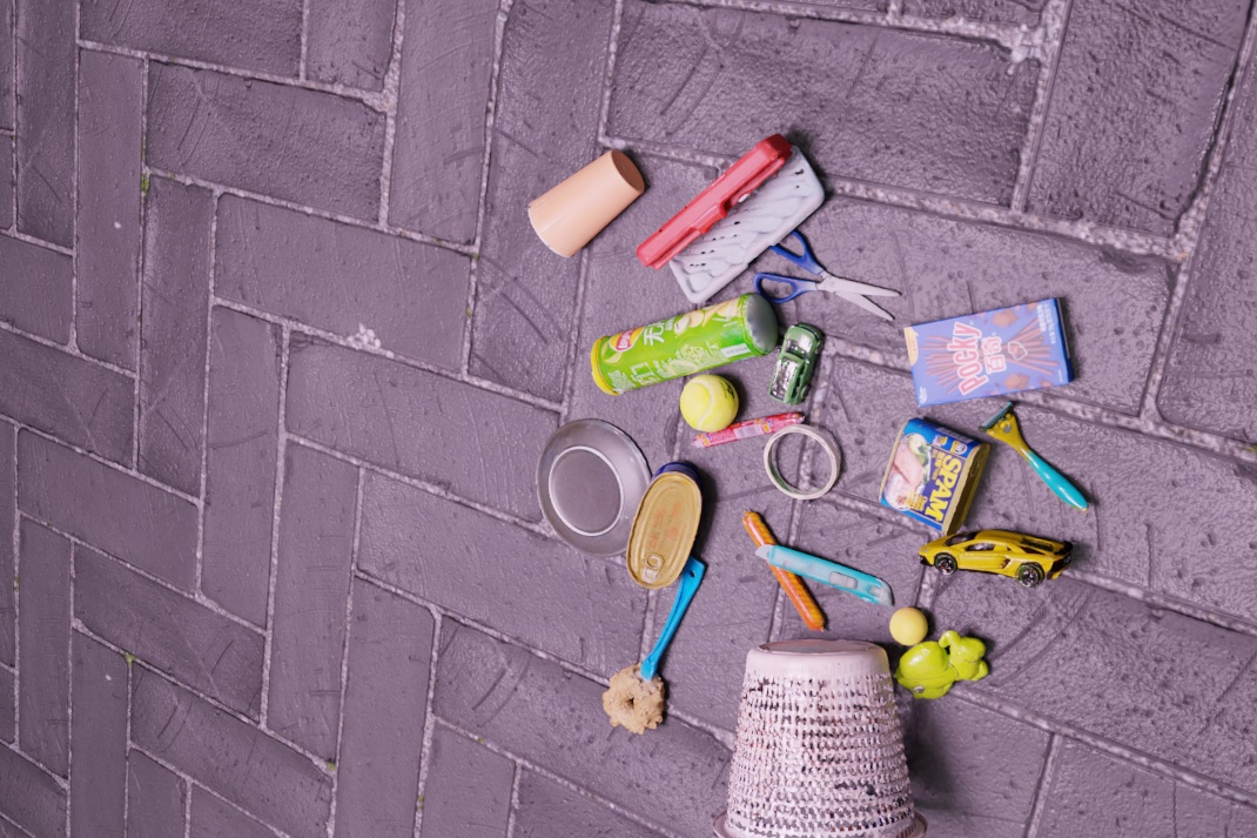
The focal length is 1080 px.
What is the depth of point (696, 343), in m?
1.18
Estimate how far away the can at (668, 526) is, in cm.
126.3
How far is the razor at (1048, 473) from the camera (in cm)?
107.3
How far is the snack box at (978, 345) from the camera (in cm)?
108.1
